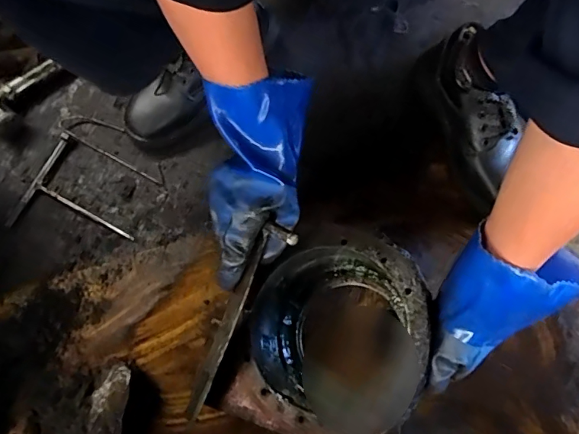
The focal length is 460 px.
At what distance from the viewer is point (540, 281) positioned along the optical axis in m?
0.378

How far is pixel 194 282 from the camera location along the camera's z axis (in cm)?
60.5

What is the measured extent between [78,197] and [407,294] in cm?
46.5

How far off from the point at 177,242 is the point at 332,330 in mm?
238

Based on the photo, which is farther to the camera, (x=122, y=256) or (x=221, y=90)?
(x=122, y=256)

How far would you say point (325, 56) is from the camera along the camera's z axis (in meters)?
0.694

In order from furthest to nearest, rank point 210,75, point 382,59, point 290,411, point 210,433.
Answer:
point 382,59, point 210,433, point 290,411, point 210,75

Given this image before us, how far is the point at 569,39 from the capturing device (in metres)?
0.277

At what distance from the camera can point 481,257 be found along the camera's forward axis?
39.9 centimetres

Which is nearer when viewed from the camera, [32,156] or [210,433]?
[210,433]

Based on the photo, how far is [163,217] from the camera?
0.632 metres

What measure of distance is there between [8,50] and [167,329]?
495 mm

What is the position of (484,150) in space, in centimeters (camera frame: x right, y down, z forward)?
(25.0, -8.6, 58.5)

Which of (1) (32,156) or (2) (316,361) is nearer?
(2) (316,361)

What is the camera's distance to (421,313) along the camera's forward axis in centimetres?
44.2

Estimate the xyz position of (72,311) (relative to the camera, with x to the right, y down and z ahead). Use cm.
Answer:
(-28.2, 12.3, 59.1)

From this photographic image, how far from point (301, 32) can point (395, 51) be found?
145mm

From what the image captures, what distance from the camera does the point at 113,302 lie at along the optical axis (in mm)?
596

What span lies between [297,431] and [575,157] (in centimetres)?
34.1

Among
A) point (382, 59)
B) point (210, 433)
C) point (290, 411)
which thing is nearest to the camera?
point (290, 411)

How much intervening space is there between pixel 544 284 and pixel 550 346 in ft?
0.877

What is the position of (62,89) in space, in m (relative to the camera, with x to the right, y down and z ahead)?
(-0.341, -0.192, 0.684)

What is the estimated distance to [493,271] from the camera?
396 mm
